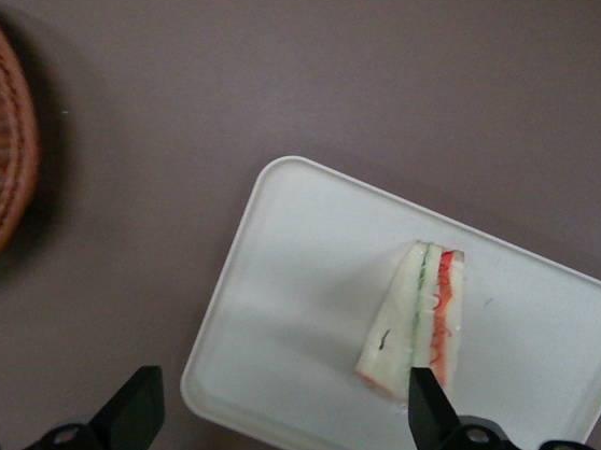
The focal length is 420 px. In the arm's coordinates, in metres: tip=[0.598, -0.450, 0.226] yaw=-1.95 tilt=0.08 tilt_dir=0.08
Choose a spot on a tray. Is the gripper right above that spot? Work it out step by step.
Tray: pixel (297, 287)
Where the gripper would land: (315, 274)
Error right in the picture ≈ -0.017 m
Error up in the picture ≈ -0.012 m
Picture right, in the arm's axes = (cos(yaw), sin(yaw)) = (cos(-1.95), sin(-1.95)) = (-0.370, -0.929)
Picture up, in the arm's axes = (-sin(yaw), cos(yaw)) = (0.929, -0.370)
Move = error right × picture right + error up × picture up = -0.017 × (-0.370, -0.929) + (-0.012) × (0.929, -0.370) = (-0.005, 0.020) m
New position = tip + move = (0.598, -0.450) + (-0.005, 0.020) = (0.593, -0.430) m
Distance to move = √((-0.005)² + 0.020²) = 0.021 m
Lined up (within 0.02 m)? 0.021 ≥ 0.02, so no
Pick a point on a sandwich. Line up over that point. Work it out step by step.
Sandwich: pixel (420, 314)
Where the gripper would land: (315, 274)
Error right in the picture ≈ 0.096 m
Error up in the picture ≈ -0.039 m
Picture right, in the arm's axes = (cos(yaw), sin(yaw)) = (cos(-1.95), sin(-1.95)) = (-0.370, -0.929)
Picture up, in the arm's axes = (-sin(yaw), cos(yaw)) = (0.929, -0.370)
Move = error right × picture right + error up × picture up = 0.096 × (-0.370, -0.929) + (-0.039) × (0.929, -0.370) = (-0.072, -0.075) m
New position = tip + move = (0.598, -0.450) + (-0.072, -0.075) = (0.526, -0.525) m
Distance to move = √((-0.072)² + (-0.075)²) = 0.104 m
Lined up to begin with (within 0.02 m)? 0.104 ≥ 0.02, so no
